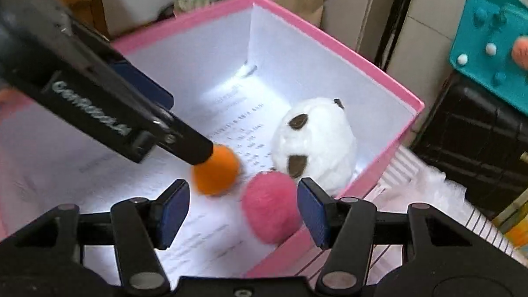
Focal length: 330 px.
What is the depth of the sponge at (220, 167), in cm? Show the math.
Real size ≈ 4.5 cm
Endpoints: (198, 192), (234, 153)
Apparent size = √((234 − 198)² + (192 − 153)²) = 53 px
Depth = focal length × real size / apparent size = 330 × 4.5 / 53 = 28.0 cm
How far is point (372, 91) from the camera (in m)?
0.259
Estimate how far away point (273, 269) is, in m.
0.206
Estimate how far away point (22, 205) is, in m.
0.192
